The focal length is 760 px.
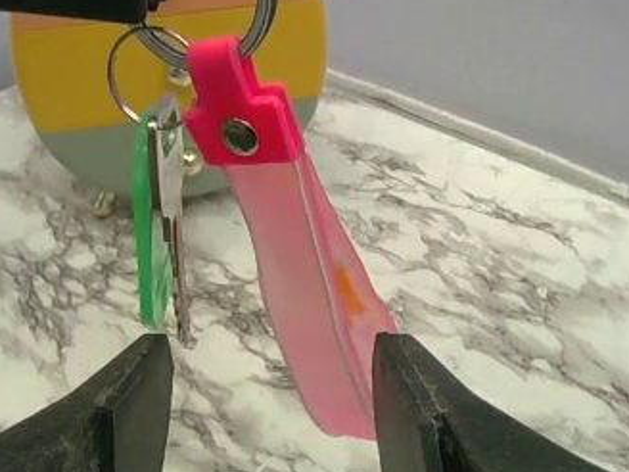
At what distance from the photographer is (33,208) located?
2.127 ft

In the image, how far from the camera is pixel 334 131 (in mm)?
746

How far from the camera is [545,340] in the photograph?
0.53 m

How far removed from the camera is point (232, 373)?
0.51 meters

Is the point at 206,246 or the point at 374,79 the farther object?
the point at 374,79

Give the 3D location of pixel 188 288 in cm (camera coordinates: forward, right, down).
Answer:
(57.2, -9.5, 4.0)

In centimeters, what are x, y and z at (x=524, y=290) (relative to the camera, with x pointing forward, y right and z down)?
(57.1, 15.8, 4.1)

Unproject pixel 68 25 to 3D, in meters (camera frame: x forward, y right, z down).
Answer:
(0.515, -0.168, -0.143)

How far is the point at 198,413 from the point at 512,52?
44.2 cm

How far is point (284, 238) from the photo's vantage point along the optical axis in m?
0.15

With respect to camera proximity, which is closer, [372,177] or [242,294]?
[242,294]

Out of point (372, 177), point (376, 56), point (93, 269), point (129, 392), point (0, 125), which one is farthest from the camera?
point (376, 56)

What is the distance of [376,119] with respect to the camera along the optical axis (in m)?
0.76

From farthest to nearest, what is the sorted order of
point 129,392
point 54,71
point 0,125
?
point 0,125 > point 54,71 > point 129,392

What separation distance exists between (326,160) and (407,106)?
129 millimetres

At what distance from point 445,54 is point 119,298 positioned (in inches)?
15.87

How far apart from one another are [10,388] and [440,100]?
0.50 m

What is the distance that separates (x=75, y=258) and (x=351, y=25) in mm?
395

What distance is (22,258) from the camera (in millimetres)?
596

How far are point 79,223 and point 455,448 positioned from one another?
58.6cm

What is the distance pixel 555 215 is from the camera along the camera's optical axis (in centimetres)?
64.2

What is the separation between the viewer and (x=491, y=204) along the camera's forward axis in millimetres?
653

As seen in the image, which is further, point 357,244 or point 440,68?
point 440,68
